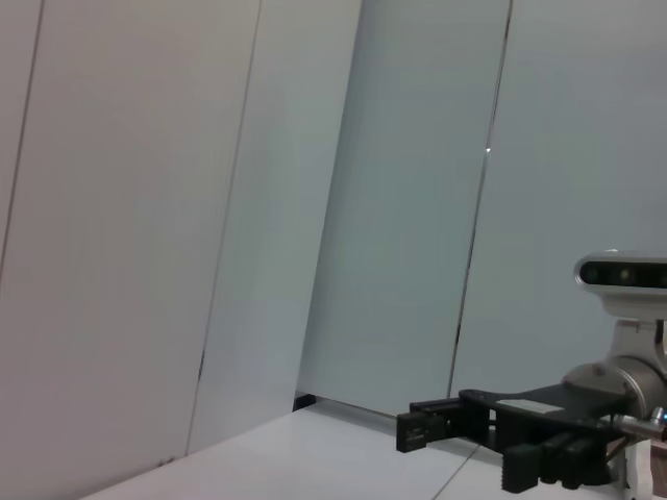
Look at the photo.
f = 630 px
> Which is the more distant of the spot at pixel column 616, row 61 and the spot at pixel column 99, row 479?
The spot at pixel column 616, row 61.
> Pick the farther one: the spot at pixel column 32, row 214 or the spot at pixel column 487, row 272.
The spot at pixel column 487, row 272.
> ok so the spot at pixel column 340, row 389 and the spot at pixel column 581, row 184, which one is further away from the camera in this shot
The spot at pixel column 340, row 389.
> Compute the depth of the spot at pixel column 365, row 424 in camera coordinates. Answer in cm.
108.0 cm.
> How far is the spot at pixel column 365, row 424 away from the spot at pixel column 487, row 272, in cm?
33.1 cm.
